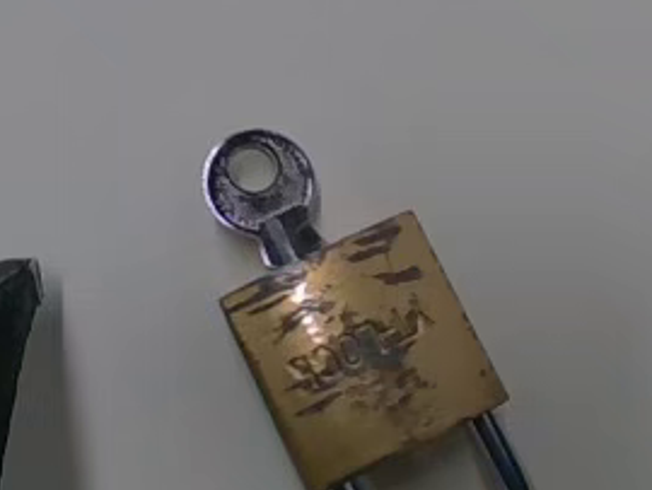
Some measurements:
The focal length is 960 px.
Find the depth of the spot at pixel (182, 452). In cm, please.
10.1
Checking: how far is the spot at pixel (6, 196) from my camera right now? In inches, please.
4.2
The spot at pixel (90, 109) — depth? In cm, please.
11.0
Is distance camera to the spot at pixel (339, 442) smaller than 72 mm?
No
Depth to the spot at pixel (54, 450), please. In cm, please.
10.1
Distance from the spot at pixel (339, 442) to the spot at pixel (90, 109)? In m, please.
0.048
